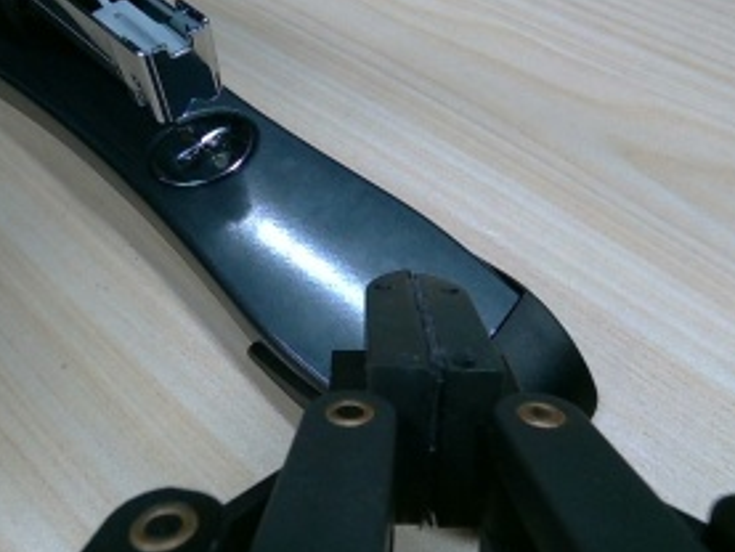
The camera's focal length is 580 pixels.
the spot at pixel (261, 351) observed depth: 0.123 metres.
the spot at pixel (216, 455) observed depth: 0.117 metres.
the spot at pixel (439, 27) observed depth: 0.199 metres.
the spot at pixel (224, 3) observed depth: 0.206 metres.
